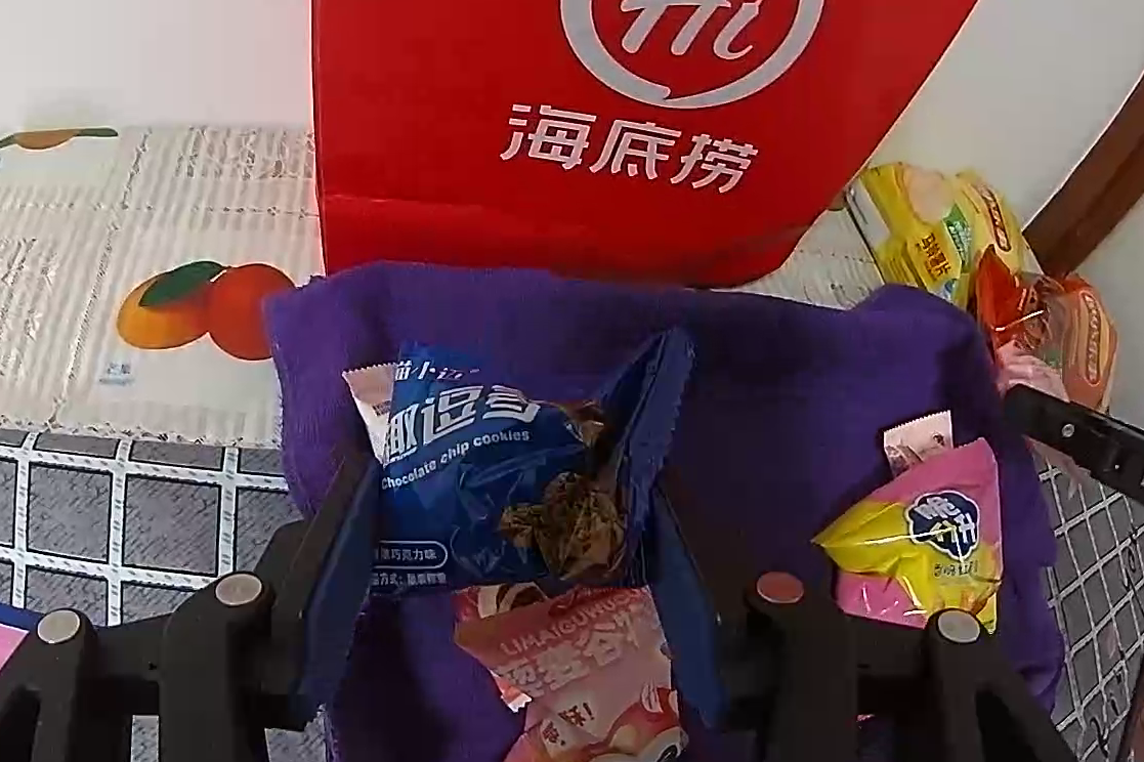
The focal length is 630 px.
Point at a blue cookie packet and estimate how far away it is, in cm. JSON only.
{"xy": [497, 481], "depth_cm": 10.4}
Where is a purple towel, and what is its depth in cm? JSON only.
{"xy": [793, 398], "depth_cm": 27.3}
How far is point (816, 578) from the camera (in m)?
0.223
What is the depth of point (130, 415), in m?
0.212
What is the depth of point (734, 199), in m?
0.242
